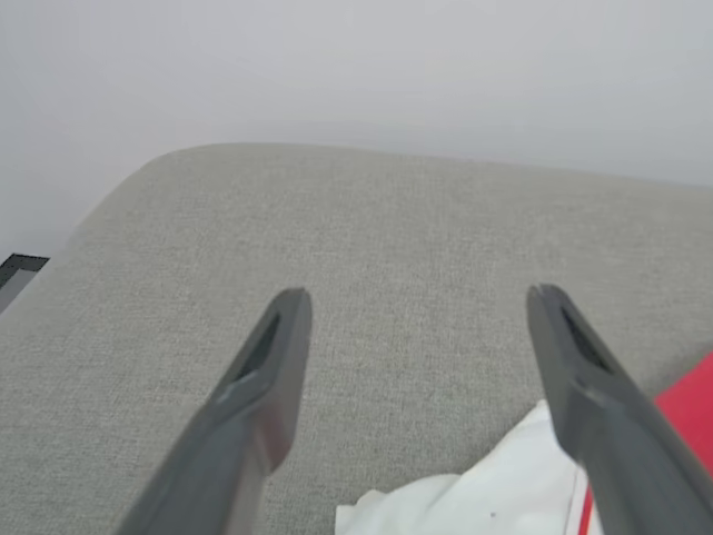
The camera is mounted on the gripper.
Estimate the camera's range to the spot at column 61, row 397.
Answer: About 29.3 cm.
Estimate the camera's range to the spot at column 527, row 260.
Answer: About 33.9 cm.
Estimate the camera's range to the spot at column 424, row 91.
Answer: About 56.0 cm.
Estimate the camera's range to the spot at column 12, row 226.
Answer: About 79.1 cm.
